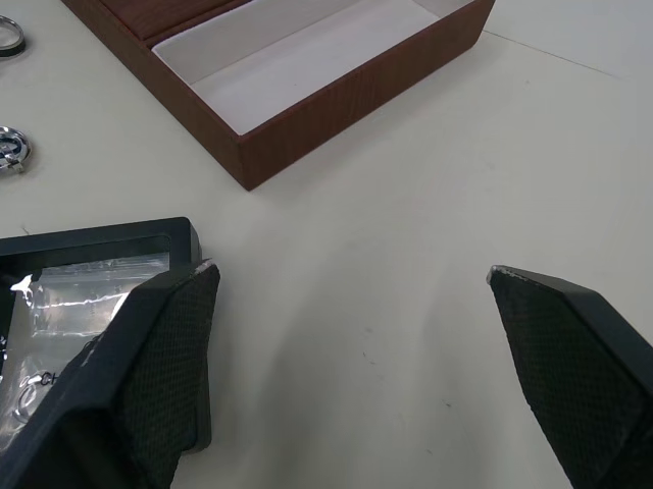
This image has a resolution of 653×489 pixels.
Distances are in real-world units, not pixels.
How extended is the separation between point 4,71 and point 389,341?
7.82 inches

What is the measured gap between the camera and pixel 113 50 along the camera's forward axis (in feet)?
0.59

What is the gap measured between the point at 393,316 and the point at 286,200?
0.190ft

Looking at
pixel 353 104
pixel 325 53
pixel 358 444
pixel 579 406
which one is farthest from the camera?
pixel 325 53

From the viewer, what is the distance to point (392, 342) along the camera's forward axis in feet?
0.41

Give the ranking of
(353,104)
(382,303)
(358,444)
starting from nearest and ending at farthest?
(358,444) → (382,303) → (353,104)

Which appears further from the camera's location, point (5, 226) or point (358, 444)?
point (5, 226)

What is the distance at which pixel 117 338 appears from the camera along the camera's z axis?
6.2 centimetres

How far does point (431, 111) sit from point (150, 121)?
122 millimetres

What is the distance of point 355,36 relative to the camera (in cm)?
19.7

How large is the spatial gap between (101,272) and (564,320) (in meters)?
0.13

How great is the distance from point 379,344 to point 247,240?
2.25 inches

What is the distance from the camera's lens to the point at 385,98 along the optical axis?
0.18 metres

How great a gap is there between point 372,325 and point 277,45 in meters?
0.14

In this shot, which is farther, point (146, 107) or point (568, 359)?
point (146, 107)

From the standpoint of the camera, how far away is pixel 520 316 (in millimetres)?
88

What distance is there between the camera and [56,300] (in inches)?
4.78

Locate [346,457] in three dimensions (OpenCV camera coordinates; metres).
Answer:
(0.006, 0.060, 0.109)

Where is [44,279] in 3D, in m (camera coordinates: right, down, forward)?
(-0.090, 0.011, 0.125)

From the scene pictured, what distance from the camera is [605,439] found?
0.06 metres

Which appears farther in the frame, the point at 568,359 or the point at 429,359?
the point at 429,359

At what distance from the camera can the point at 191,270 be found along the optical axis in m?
0.09

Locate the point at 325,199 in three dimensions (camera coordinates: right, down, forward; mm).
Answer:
(0, -17, 151)
